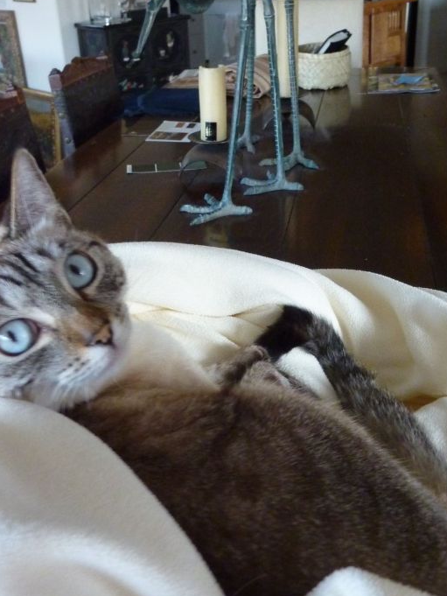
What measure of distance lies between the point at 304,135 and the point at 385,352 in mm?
961

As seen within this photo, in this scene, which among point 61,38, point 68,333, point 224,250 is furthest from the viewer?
point 61,38

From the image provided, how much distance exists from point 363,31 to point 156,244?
7.80 ft

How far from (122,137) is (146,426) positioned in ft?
4.14

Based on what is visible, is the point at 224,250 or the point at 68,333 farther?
the point at 224,250

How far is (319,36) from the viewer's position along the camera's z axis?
2436mm

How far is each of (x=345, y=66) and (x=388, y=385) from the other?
1.51 meters

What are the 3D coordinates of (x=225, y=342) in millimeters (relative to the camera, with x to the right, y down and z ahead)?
(2, 56, 769)

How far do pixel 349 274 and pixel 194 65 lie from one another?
489 cm

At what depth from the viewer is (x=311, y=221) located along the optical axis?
1.11m

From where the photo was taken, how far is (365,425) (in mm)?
661

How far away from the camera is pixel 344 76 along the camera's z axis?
1.98 m

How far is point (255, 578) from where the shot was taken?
1.58ft

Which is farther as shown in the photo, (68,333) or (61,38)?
(61,38)

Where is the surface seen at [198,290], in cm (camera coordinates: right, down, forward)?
(-3, -1, 77)

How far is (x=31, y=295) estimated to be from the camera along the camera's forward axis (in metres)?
0.62

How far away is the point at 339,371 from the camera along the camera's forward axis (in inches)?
27.9

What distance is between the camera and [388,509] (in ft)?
1.78

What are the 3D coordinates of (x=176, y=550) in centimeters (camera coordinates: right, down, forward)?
(-3, 17, 43)

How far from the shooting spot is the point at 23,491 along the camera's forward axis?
417 mm

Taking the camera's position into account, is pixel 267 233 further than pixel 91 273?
Yes

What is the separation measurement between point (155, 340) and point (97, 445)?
27 cm

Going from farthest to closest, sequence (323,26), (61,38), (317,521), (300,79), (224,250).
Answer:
(61,38) > (323,26) > (300,79) > (224,250) > (317,521)
